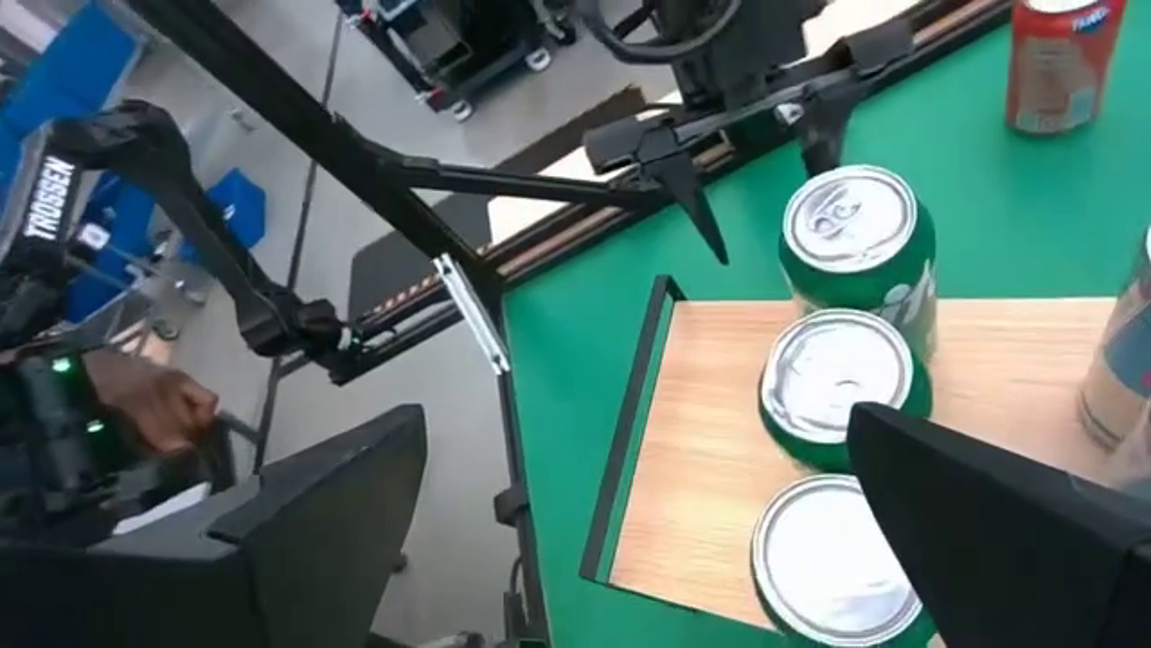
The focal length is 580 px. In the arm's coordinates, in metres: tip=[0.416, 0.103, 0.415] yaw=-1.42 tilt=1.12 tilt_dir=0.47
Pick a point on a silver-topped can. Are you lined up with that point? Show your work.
Silver-topped can: pixel (833, 585)
Spot straight below the gripper: (816, 578)
Offset right in the picture: about 0.006 m
Offset up in the picture: about -0.003 m
Picture right, in the arm's axes = (cos(yaw), sin(yaw)) = (cos(-1.42), sin(-1.42)) = (0.150, -0.989)
Picture up, in the arm's axes = (-sin(yaw), cos(yaw)) = (0.989, 0.150)
Move = offset right * picture right + offset up * picture up = 0.006 * (0.150, -0.989) + (-0.003) * (0.989, 0.150) = (-0.002, -0.006) m
New position = tip + move = (0.416, 0.103) + (-0.002, -0.006) = (0.414, 0.097) m
Distance to move = sqrt((-0.002)^2 + (-0.006)^2) = 0.006 m
Lined up (within 0.02 m)? 0.006 < 0.02, so yes
